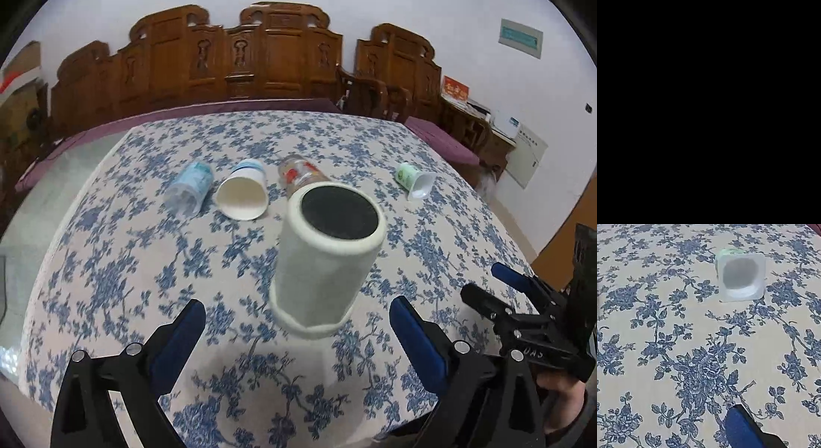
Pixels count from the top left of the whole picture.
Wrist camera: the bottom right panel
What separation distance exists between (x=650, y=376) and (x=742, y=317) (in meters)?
0.136

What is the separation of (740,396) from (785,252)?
33.7 cm

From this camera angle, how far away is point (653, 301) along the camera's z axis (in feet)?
1.078

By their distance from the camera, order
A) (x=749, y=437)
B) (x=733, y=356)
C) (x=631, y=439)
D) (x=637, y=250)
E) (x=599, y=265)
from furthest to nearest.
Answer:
(x=637, y=250) → (x=599, y=265) → (x=733, y=356) → (x=631, y=439) → (x=749, y=437)

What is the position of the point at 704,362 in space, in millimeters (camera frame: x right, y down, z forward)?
(-5, 26, 254)

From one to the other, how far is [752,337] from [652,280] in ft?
0.592

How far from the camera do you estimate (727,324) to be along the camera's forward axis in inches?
11.75

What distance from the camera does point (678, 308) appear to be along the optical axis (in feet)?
1.043

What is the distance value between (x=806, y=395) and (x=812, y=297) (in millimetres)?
172

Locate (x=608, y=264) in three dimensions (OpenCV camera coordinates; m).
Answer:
(-0.174, -0.130, 0.421)

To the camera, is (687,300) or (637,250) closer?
(687,300)

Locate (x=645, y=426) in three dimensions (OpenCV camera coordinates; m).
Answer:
(-0.049, 0.075, 0.197)

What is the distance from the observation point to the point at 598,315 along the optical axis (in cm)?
30.6

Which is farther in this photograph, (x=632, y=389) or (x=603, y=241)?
(x=603, y=241)

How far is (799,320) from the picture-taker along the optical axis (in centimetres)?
31.1

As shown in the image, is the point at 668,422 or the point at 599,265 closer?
the point at 668,422

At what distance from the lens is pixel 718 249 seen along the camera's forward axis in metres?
0.459

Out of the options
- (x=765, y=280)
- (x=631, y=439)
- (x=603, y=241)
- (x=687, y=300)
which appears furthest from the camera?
(x=603, y=241)

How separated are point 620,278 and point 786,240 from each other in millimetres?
363

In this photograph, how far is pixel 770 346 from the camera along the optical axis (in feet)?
0.899

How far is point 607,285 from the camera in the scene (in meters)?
0.363

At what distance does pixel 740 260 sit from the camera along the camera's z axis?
1.010 ft

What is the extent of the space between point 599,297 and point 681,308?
0.125 metres
